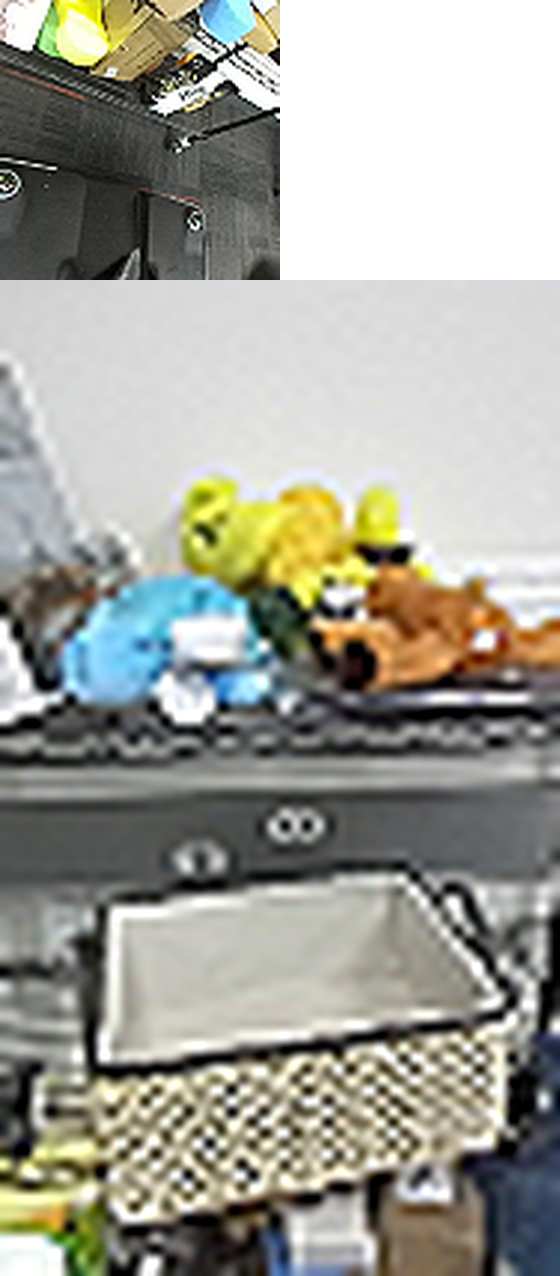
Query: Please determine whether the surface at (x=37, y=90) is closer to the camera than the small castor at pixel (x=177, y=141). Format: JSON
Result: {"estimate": true}
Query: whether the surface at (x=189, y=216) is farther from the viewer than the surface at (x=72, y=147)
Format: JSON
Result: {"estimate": false}
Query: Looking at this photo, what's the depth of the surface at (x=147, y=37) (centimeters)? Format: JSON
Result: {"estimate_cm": 64.7}
